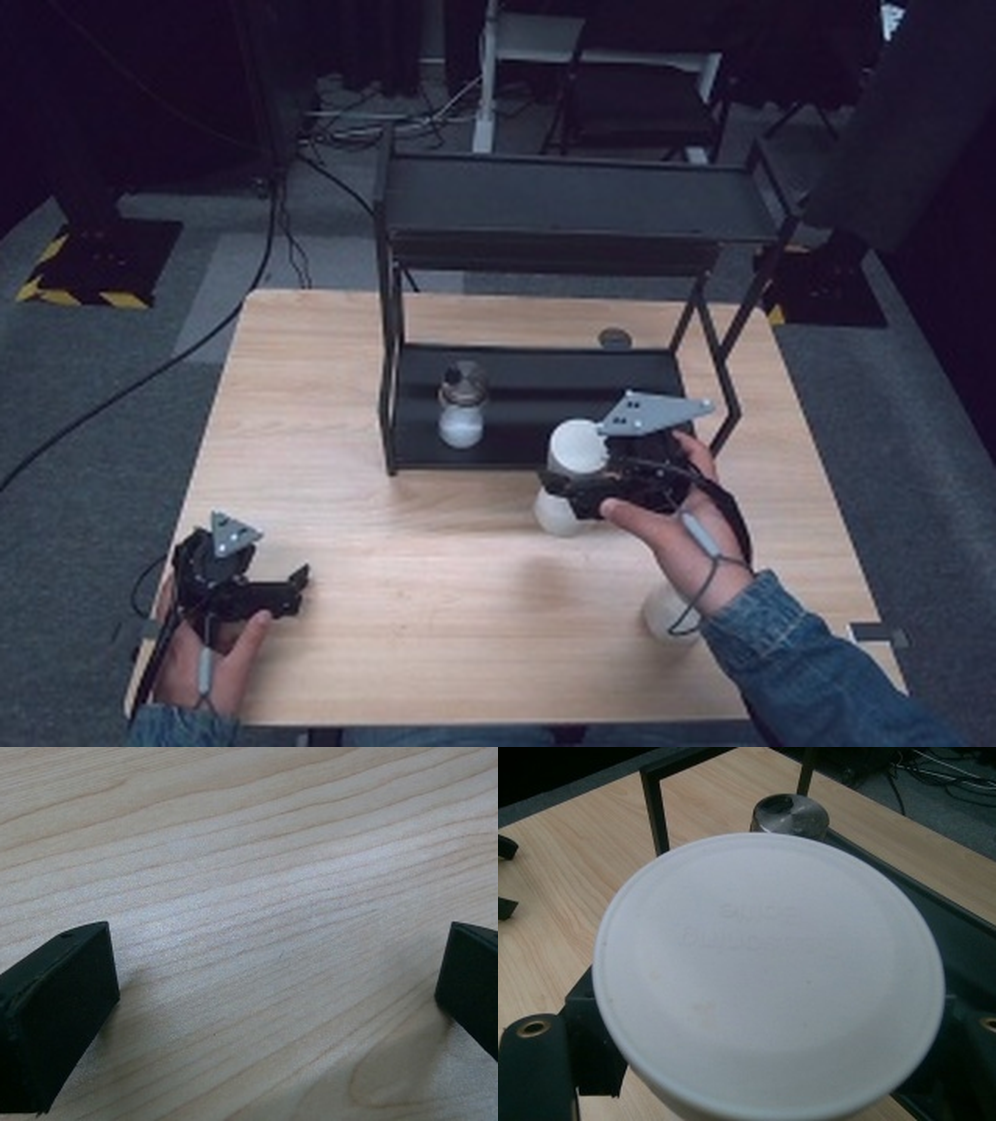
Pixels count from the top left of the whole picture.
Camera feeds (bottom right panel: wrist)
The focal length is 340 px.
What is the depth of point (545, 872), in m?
0.373
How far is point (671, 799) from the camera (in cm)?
45.5
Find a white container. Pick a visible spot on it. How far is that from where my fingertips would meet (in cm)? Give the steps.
Where the fingertips would meet: at (734, 954), depth ≈ 11.2 cm
White container: at (767, 981), depth ≈ 7.0 cm
Ahead = object depth − fingertip depth = 7.0 − 11.2 = -4.2 cm
Right of the fingertips ≈ 0.4 cm
Down from the fingertips ≈ 0.3 cm
Distance = √(ahead² + right² + down²) = √((-4.2)² + 0.4² + 0.3²) = 4.2 cm
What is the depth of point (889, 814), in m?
0.433
